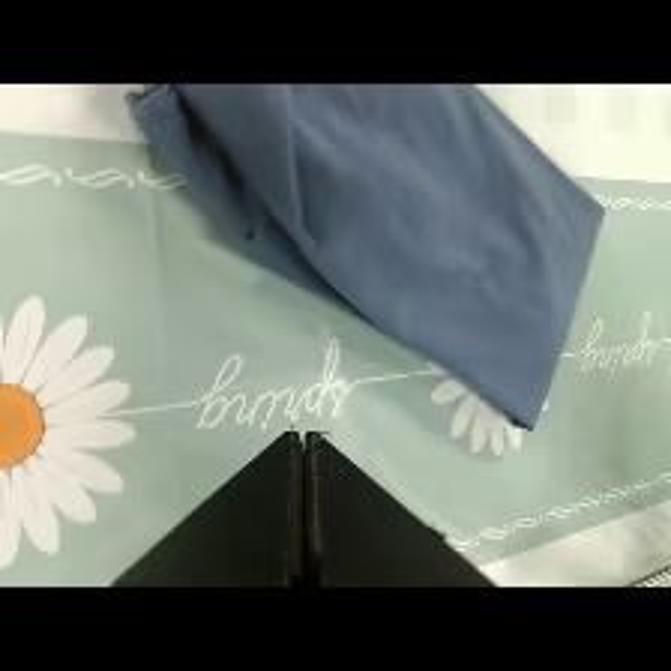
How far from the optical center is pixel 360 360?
428mm

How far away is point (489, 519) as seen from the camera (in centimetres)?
48.2

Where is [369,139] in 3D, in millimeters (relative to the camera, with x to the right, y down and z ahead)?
(35, -127, 439)

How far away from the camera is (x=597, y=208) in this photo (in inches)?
21.33

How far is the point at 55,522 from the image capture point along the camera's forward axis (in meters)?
0.329

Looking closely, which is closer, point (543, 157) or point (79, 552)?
point (79, 552)

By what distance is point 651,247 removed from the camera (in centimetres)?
59.4

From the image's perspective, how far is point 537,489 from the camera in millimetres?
509

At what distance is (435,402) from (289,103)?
0.203 metres

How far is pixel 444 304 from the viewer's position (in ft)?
1.532

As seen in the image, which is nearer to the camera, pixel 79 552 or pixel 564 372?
pixel 79 552

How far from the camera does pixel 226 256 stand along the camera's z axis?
1.256 ft

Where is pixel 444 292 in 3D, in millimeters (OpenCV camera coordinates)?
(86, -36, 467)

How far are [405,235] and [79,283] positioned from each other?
0.677ft

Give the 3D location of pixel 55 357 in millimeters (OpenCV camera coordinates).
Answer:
(-119, 5, 332)

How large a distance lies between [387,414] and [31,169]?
0.239 meters

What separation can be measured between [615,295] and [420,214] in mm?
204

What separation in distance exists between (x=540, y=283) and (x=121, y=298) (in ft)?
1.004

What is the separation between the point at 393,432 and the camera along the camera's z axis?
1.443 ft

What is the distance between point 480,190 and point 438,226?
0.048 meters

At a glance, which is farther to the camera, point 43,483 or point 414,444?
point 414,444
